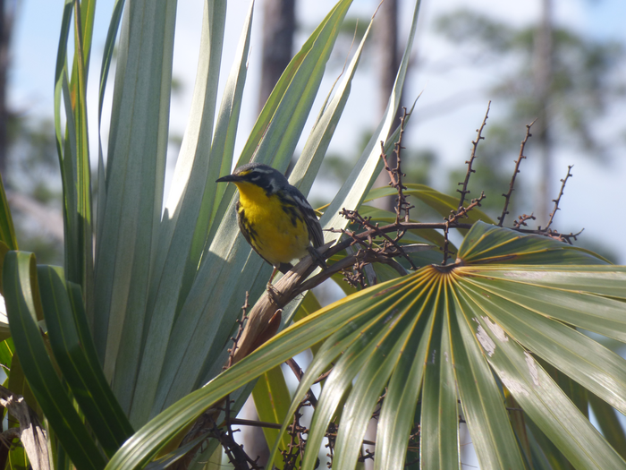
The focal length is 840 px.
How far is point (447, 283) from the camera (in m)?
0.369
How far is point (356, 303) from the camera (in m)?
0.361
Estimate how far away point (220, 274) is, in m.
0.448
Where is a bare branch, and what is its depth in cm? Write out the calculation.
Pixel: (472, 158)
Opposite edges: (457, 210), (489, 100)
Size in the image = √((489 − 457)² + (210 − 100)²) = 115 px
Real size ≈ 5.6 cm
Depth = focal length × real size ÷ size in the image = 840 × 5.6 ÷ 115 = 40.9 cm
